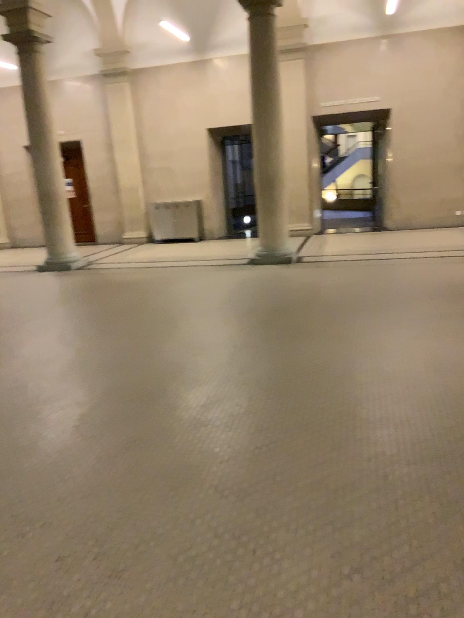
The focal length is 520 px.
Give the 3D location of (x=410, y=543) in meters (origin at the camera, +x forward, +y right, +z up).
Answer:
(2.15, 0.75, -1.00)

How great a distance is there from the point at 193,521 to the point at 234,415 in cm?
108

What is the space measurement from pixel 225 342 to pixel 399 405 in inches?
75.6

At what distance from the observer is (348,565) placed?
6.75ft

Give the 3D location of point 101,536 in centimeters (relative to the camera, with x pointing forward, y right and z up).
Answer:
(234, -59, -106)

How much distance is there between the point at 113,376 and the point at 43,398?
578 millimetres

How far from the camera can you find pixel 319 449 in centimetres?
292

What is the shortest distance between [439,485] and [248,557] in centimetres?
104

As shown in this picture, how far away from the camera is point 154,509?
8.18 feet

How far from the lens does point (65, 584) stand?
206 centimetres

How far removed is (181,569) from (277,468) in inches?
32.6

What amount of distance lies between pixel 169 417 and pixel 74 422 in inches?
25.1

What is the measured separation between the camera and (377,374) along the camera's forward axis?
3.90m

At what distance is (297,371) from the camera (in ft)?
13.3

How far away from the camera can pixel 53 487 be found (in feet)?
8.98

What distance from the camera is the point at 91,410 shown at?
3.64 meters

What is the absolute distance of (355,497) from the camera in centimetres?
247

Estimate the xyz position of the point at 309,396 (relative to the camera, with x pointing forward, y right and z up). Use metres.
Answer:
(3.62, 0.55, -0.66)
